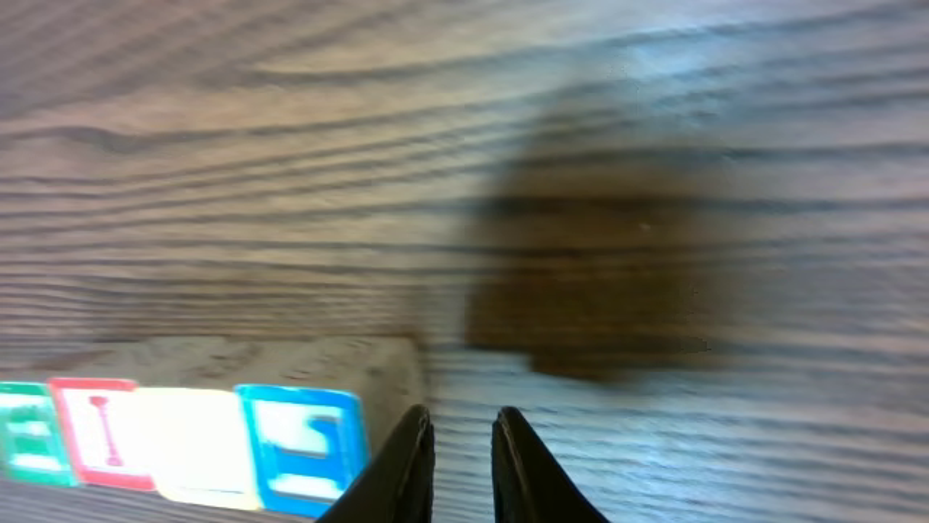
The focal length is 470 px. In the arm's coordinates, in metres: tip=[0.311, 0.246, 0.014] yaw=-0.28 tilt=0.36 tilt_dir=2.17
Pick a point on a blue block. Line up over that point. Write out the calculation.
Blue block: at (305, 423)
Spot straight below the gripper: (485, 384)
Offset right in the picture ≈ -0.030 m
Offset up in the picture ≈ 0.001 m
Picture right, in the arm's axes = (cos(yaw), sin(yaw)) = (cos(-0.28), sin(-0.28)) = (0.961, -0.276)
Picture up, in the arm's axes = (-sin(yaw), cos(yaw)) = (0.276, 0.961)
Move = offset right × picture right + offset up × picture up = -0.030 × (0.961, -0.276) + 0.001 × (0.276, 0.961) = (-0.029, 0.009) m
New position = tip + move = (0.311, 0.246) + (-0.029, 0.009) = (0.282, 0.255) m
Distance to move = √((-0.029)² + 0.009²) = 0.030 m
Lined up to begin with (within 0.02 m)? 0.030 ≥ 0.02, so no
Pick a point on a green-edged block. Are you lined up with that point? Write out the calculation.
Green-edged block: at (37, 464)
Spot straight below the gripper: (485, 384)
Offset right in the picture ≈ -0.114 m
Offset up in the picture ≈ -0.026 m
Picture right, in the arm's axes = (cos(yaw), sin(yaw)) = (cos(-0.28), sin(-0.28)) = (0.961, -0.276)
Picture up, in the arm's axes = (-sin(yaw), cos(yaw)) = (0.276, 0.961)
Move = offset right × picture right + offset up × picture up = -0.114 × (0.961, -0.276) + (-0.026) × (0.276, 0.961) = (-0.117, 0.006) m
New position = tip + move = (0.311, 0.246) + (-0.117, 0.006) = (0.194, 0.252) m
Distance to move = √((-0.117)² + 0.006²) = 0.117 m
Lined up (within 0.02 m)? 0.117 ≥ 0.02, so no
